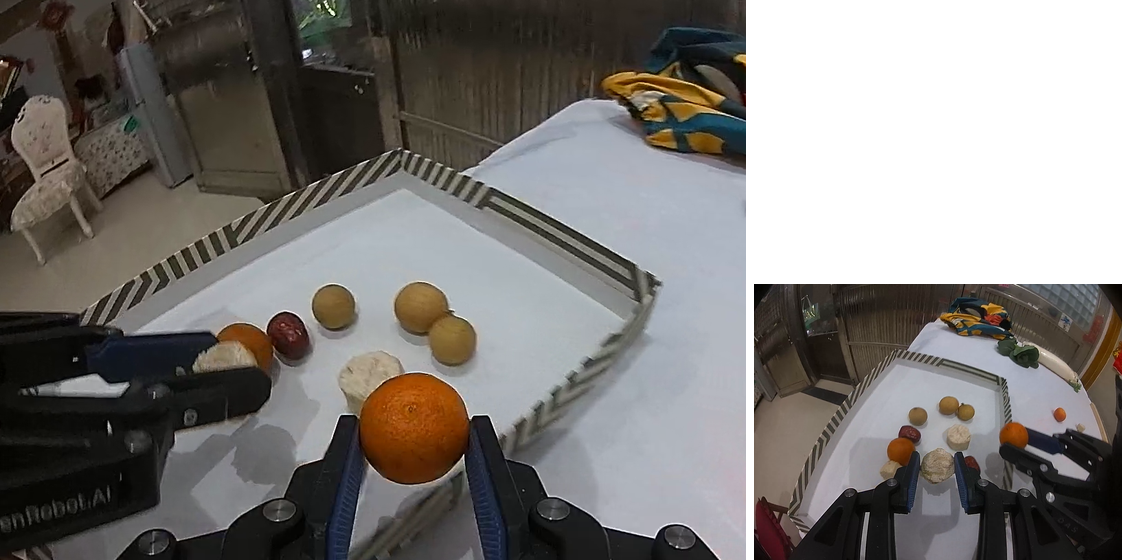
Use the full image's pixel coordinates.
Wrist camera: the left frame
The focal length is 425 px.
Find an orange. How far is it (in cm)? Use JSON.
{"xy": [413, 427], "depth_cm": 10.8}
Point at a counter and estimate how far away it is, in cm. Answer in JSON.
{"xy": [711, 384], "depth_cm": 18.1}
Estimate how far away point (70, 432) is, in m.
0.076
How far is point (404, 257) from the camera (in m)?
0.273
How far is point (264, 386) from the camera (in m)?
0.148
